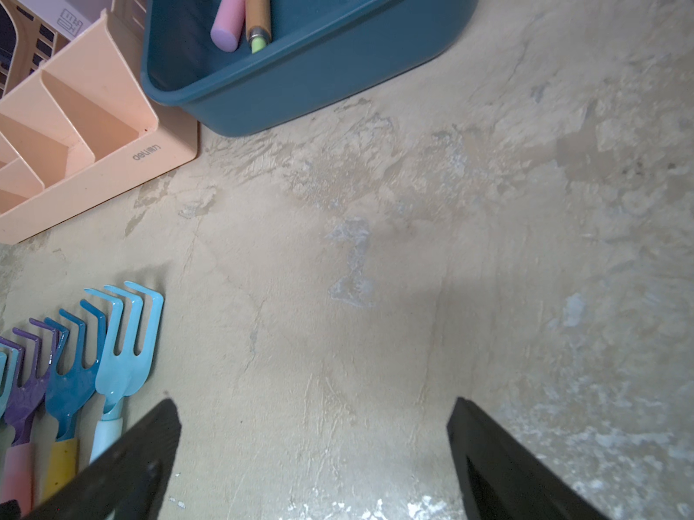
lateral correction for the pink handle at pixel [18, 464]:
Left
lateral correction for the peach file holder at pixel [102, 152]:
Left
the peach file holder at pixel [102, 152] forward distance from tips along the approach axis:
22.7 cm
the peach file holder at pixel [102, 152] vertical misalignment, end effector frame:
Up: 4.8 cm
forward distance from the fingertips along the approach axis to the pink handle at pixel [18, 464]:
9.7 cm
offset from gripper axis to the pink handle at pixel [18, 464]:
Left: 27.7 cm and down: 19.3 cm
